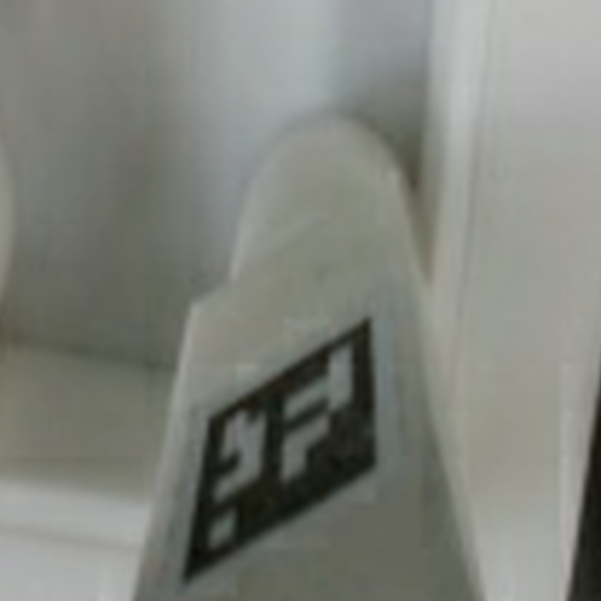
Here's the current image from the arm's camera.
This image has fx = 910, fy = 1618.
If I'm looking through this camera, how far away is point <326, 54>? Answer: About 0.145 m
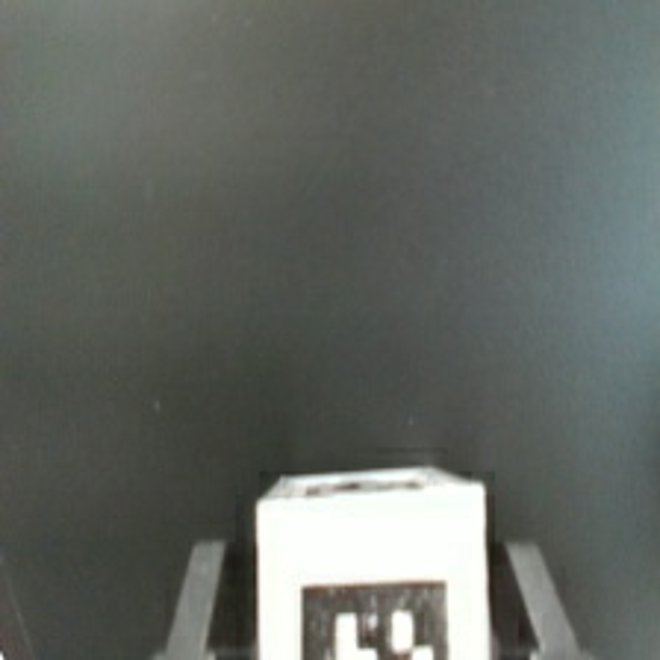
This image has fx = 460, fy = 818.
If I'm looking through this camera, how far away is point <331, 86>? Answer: About 0.090 m
